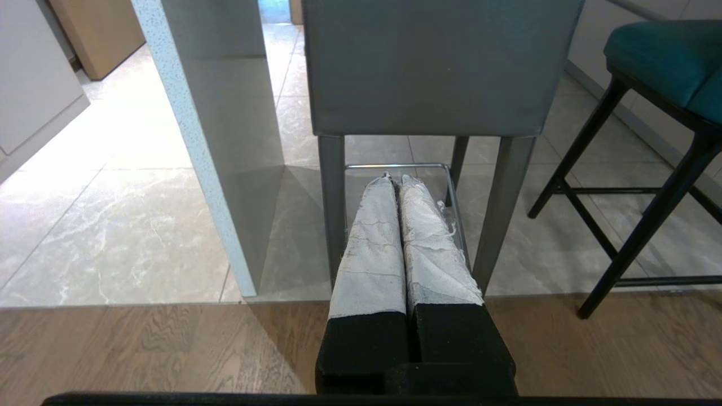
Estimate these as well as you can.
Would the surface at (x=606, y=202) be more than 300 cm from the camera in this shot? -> no
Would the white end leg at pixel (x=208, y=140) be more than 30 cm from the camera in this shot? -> yes
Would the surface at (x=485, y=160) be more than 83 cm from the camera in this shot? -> yes
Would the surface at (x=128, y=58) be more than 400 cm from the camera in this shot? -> no
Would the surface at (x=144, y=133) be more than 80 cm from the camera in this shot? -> yes
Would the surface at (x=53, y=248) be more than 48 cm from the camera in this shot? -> yes
